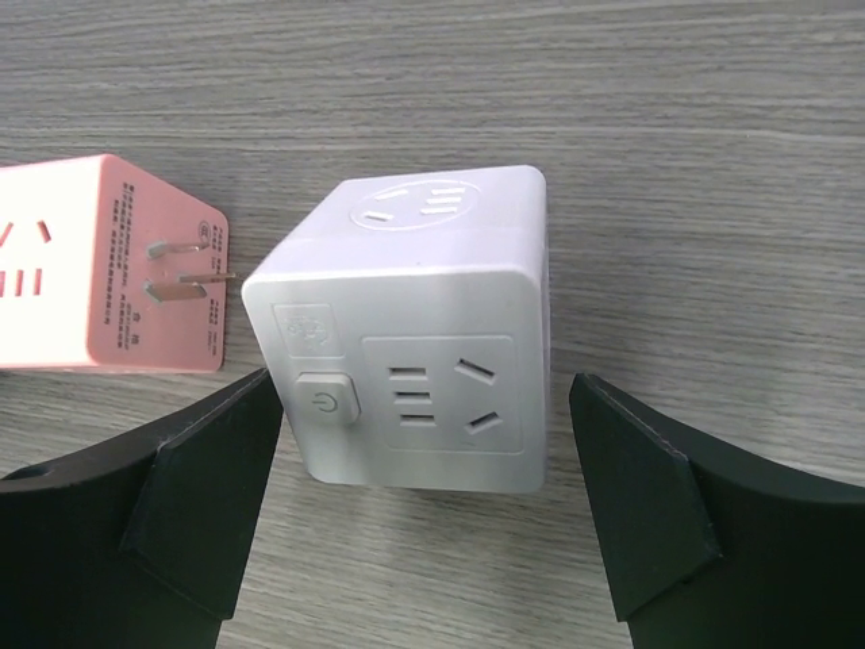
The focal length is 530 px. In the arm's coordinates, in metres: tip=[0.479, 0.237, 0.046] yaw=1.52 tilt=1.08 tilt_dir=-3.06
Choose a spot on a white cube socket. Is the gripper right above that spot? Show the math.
White cube socket: at (419, 365)
Spot straight below the gripper: (424, 387)
Error right in the image ≈ 0.011 m
Error up in the image ≈ 0.001 m
Image right, in the arm's axes = (cos(yaw), sin(yaw)) = (cos(1.52), sin(1.52)) = (0.051, 0.999)
Image up, in the arm's axes = (-sin(yaw), cos(yaw)) = (-0.999, 0.051)
Move = error right · image right + error up · image up = 0.011 · (0.051, 0.999) + 0.001 · (-0.999, 0.051) = (0.000, 0.011) m
Goal = tip + move = (0.479, 0.237) + (0.000, 0.011) = (0.479, 0.248) m
Length of the move = √(0.000² + 0.011²) = 0.011 m
Lined up (within 0.02 m)? 0.011 < 0.02, so yes
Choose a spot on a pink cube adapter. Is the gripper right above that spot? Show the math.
Pink cube adapter: at (95, 271)
Spot straight below the gripper: (424, 387)
Error right in the image ≈ -0.081 m
Error up in the image ≈ 0.029 m
Image right, in the arm's axes = (cos(yaw), sin(yaw)) = (cos(1.52), sin(1.52)) = (0.051, 0.999)
Image up, in the arm's axes = (-sin(yaw), cos(yaw)) = (-0.999, 0.051)
Move = error right · image right + error up · image up = -0.081 · (0.051, 0.999) + 0.029 · (-0.999, 0.051) = (-0.033, -0.079) m
Goal = tip + move = (0.479, 0.237) + (-0.033, -0.079) = (0.446, 0.158) m
Length of the move = √((-0.033)² + (-0.079)²) = 0.086 m
Lined up (within 0.02 m)? 0.086 ≥ 0.02, so no
